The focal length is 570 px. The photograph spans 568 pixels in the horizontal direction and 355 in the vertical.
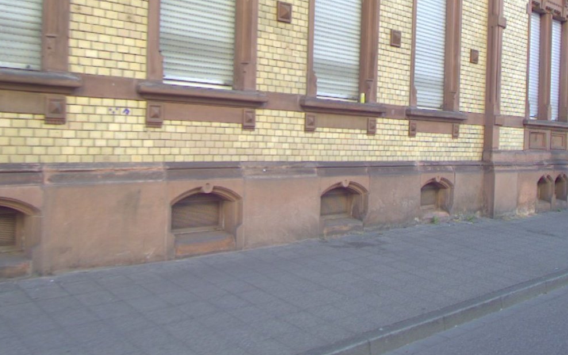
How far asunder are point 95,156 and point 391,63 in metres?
4.65

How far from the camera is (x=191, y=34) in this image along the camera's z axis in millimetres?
6255

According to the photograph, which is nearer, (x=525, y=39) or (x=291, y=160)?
(x=291, y=160)

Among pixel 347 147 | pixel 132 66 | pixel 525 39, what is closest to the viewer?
pixel 132 66

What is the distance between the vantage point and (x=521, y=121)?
35.3 feet

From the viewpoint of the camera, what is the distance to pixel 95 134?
5423mm

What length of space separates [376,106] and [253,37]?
2.27m

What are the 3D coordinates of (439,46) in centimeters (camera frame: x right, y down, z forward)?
(261, -211, 948)

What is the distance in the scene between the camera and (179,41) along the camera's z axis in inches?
242

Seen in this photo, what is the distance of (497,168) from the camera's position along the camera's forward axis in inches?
394

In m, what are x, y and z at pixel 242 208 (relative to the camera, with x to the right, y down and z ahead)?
(-0.47, 0.34, 6.53)

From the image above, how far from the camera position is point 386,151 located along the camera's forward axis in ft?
27.5

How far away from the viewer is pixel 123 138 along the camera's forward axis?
562 centimetres

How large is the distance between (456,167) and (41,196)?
6.72m

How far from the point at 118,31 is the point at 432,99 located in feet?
18.6

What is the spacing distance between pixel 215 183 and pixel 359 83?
2.94 metres

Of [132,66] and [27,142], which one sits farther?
[132,66]

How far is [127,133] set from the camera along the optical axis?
5.62 meters

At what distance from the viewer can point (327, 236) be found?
737cm

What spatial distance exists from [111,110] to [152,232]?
1.23 metres

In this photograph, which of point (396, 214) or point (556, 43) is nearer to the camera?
point (396, 214)

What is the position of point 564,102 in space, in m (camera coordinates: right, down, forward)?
(6.09, -1.57, 12.36)

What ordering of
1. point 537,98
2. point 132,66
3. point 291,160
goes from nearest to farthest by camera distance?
point 132,66 < point 291,160 < point 537,98
